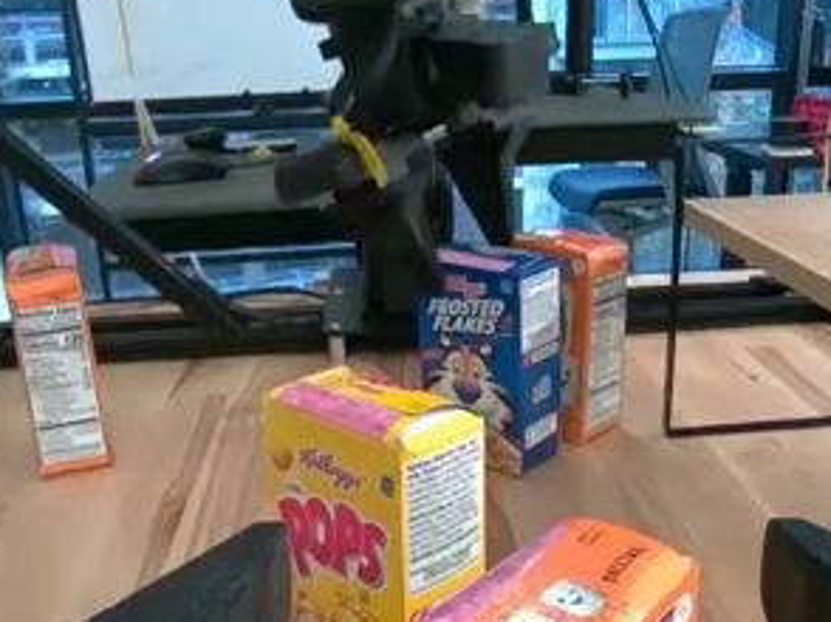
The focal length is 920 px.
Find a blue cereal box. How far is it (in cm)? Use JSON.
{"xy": [493, 326], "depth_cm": 50.5}
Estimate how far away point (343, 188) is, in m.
0.434
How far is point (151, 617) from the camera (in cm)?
8.0
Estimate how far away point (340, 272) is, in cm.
84.4
